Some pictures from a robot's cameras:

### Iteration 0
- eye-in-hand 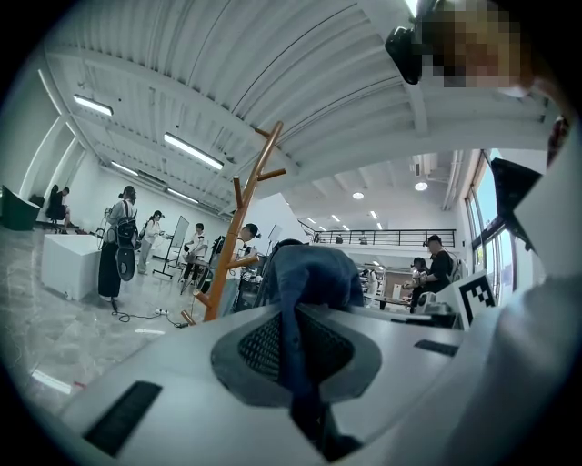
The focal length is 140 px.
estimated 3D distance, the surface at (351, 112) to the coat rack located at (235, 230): 1.85 m
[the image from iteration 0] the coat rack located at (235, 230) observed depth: 0.36 m

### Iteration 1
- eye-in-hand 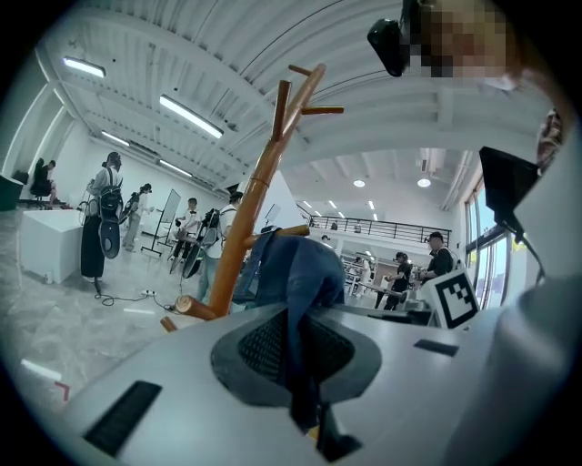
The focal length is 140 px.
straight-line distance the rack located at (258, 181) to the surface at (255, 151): 3.07 m
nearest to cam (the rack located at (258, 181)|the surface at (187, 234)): the rack located at (258, 181)

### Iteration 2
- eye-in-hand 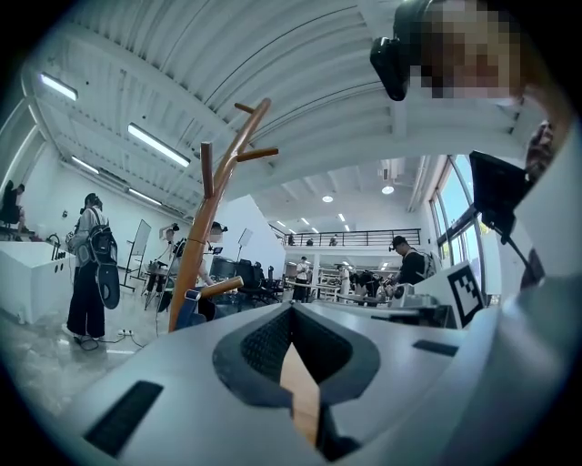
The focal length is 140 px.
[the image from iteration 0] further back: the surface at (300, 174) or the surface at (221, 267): the surface at (300, 174)
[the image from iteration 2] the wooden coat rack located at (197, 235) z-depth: 0.19 m
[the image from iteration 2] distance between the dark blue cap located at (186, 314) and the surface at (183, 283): 0.05 m
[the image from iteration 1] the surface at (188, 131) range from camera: 2.23 m
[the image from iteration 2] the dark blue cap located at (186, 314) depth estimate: 0.14 m
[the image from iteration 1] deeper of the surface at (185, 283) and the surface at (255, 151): the surface at (255, 151)
